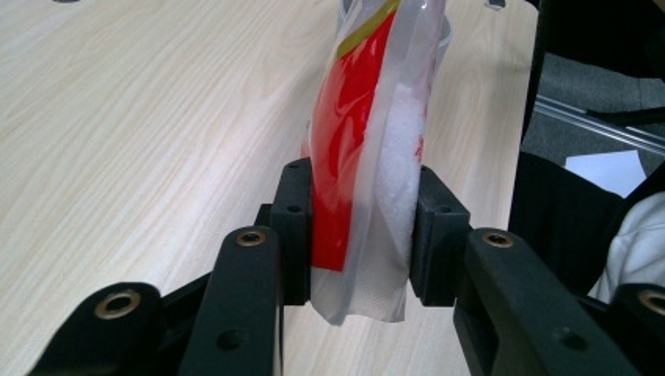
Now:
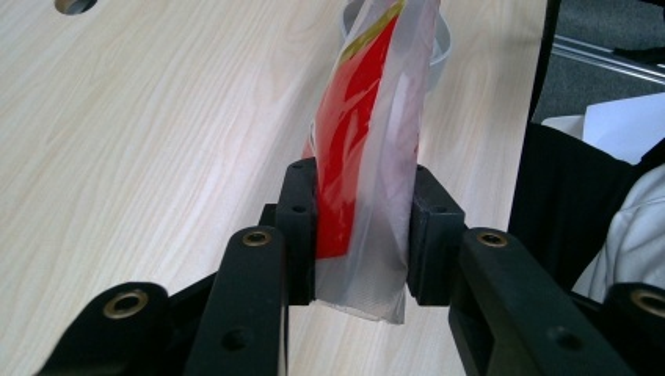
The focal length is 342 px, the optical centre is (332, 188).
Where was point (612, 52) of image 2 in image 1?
[585, 113]
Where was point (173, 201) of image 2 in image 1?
[140, 187]
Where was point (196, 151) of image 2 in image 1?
[174, 138]
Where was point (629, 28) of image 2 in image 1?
[599, 94]
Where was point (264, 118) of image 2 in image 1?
[251, 112]
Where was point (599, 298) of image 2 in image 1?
hidden
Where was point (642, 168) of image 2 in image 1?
[632, 199]
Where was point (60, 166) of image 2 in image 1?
[16, 142]
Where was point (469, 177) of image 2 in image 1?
[464, 185]
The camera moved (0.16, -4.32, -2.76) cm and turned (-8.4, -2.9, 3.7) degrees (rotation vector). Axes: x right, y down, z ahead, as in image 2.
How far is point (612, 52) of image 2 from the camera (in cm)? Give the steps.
In image 1: (585, 113)
Lens distortion: small
Corrected for the turn = (585, 113) rotated by (8.4, 2.9, -3.7) degrees = (619, 35)
Parallax in y = 35 - 52 = -17 px
Pixels from centre = 35 - 188 = -153 px
Depth = (focal length * move down - pixels from centre * move ahead) / parallax = (342 * (-4.32) - (-153) * (-2.76)) / (-17) = (-1477.44 - 422.28) / (-17) = -1899.72 / (-17) = 111.7 cm
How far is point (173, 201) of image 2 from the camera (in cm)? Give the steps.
In image 1: (140, 187)
Lens distortion: small
Corrected for the turn = (140, 187) rotated by (8.4, 2.9, -3.7) degrees = (159, 149)
Parallax in y = 149 - 201 = -52 px
Pixels from centre = 149 - 188 = -39 px
Depth = (focal length * move down - pixels from centre * move ahead) / parallax = (342 * (-4.32) - (-39) * (-2.76)) / (-52) = (-1477.44 - 107.64) / (-52) = -1585.08 / (-52) = 30.5 cm
